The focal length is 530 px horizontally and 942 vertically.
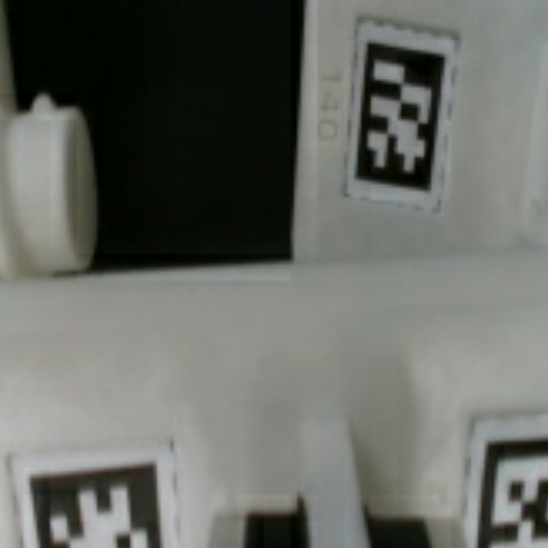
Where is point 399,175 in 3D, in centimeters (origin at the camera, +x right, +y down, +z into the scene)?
(3.3, -1.5, 13.7)

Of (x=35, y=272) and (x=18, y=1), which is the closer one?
(x=35, y=272)

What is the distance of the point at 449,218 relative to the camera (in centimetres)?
13.9

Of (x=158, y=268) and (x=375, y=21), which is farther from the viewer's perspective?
(x=158, y=268)

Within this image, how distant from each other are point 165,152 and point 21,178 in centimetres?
4.3

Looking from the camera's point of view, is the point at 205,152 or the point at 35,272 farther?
the point at 205,152

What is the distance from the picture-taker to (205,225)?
15.1 cm

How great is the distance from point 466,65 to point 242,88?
0.06 m

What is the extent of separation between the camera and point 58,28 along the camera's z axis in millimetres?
140

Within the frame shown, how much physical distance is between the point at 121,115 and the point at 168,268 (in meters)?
0.03

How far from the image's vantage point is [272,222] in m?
0.15

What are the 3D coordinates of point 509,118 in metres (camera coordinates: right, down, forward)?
(0.060, -0.022, 0.134)

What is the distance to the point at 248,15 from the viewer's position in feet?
0.46

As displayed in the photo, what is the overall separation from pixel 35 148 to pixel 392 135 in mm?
83

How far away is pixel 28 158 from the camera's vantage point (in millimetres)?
110

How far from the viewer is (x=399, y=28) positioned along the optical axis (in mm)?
130

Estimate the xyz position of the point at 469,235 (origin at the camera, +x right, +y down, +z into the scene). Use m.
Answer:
(0.052, -0.006, 0.139)

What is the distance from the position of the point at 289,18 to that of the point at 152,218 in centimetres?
4.9

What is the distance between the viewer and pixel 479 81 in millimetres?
132

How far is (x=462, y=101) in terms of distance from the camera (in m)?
0.13
